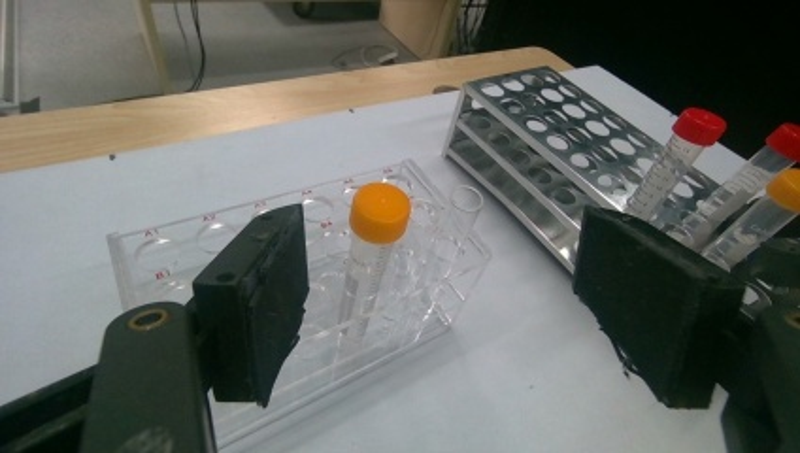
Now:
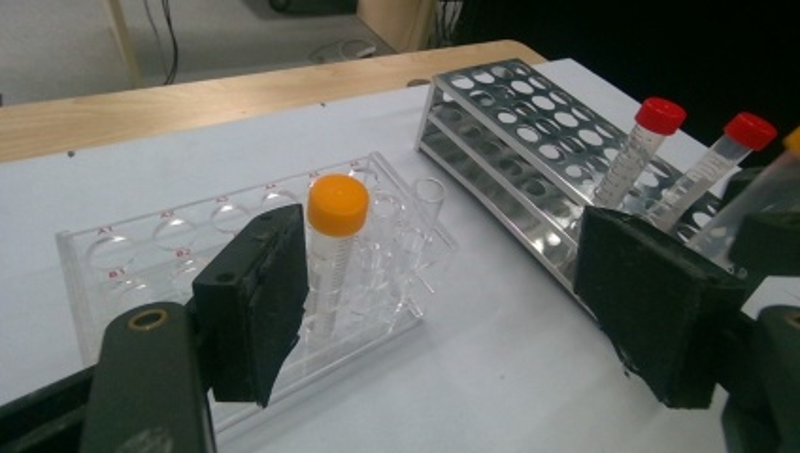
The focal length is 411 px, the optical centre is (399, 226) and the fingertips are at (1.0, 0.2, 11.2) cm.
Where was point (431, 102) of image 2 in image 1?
[460, 110]
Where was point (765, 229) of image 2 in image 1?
out of view
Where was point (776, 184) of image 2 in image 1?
out of view
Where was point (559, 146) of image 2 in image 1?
[591, 155]
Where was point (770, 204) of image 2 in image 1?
out of view
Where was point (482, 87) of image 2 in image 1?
[511, 95]
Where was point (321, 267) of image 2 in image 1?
[357, 272]
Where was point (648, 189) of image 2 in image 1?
[683, 200]
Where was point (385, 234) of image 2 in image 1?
[420, 242]
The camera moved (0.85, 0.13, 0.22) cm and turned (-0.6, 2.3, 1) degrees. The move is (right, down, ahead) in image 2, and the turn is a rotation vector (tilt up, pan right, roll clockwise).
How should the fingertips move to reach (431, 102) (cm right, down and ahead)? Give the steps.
In image 1: (460, 110)
Lens distortion: small
With the camera's turn undone = (460, 110) rotated by (0.6, -2.3, -1) degrees = (441, 105)
Disparity in x = 441 - 431 = 10 px
Pixels from centre = 441 - 399 = 42 px
Depth = (focal length · move right - pixels from centre · move ahead) / disparity = (411 · 0.85 - 42 · 0.22) / 10 = (349.35 - 9.24) / 10 = 340.11 / 10 = 34.0 cm
Right of the camera = (x - centre x) · depth / focal length = (431 - 399) · 34.0 / 411 = 2.6 cm
Down from the camera = (y - centre y) · depth / focal length = (102 - 226) · 34.0 / 411 = -10.3 cm
From the fingertips = (right, down, depth) - fingertips = (2.6, -10.3, 34.0) - (1.0, 0.2, 11.2) = (1.6, -10.5, 22.8) cm
Would closing now pinch that exact spot? no
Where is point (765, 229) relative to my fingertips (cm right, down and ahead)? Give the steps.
In image 1: out of view, so can't triangulate
Estimated depth ≈ 13.0 cm
Right of the camera = (x - centre x) · depth / focal length = (765 - 399) · 13.0 / 411 = 11.6 cm
Down from the camera = (y - centre y) · depth / focal length = (229 - 226) · 13.0 / 411 = 0.1 cm
From the fingertips = (right, down, depth) - fingertips = (11.6, 0.1, 13.0) - (1.0, 0.2, 11.2) = (10.6, -0.1, 1.8) cm
Would closing now pinch that exact spot? no
